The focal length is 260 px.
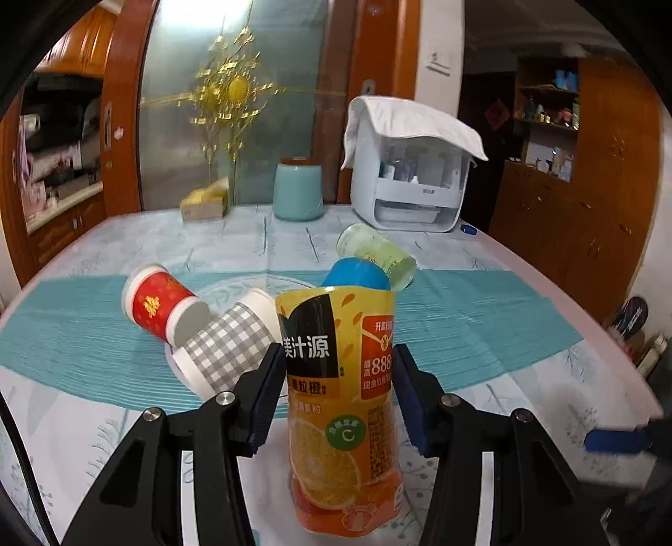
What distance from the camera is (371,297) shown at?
100 mm

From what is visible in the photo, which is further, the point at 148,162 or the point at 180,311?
the point at 148,162

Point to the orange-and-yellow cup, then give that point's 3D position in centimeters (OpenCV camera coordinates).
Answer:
[341,403], at (0.3, 4.6, 9.2)

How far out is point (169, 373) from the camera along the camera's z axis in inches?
7.46

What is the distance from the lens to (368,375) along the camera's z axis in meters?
0.096

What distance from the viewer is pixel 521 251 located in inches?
63.07

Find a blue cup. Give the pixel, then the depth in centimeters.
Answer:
[357,275], 25.0 centimeters

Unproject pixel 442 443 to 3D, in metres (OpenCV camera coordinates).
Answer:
(0.033, 0.048, 0.063)

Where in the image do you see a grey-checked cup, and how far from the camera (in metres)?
(229, 351), 0.159 metres

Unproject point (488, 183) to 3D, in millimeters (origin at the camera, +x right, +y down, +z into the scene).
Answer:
(1478, -975, 2022)

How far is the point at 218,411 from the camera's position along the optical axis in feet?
0.231

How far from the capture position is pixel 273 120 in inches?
22.71

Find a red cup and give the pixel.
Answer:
(162, 305)

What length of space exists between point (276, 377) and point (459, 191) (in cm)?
59.8

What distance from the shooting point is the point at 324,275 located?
0.365m

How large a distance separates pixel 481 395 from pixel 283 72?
2.571 feet

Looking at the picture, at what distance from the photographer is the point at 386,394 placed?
102mm

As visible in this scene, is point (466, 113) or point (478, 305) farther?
point (466, 113)

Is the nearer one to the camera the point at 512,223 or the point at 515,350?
the point at 515,350

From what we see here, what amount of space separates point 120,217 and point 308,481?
81.9 centimetres

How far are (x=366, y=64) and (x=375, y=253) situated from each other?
58.7 cm
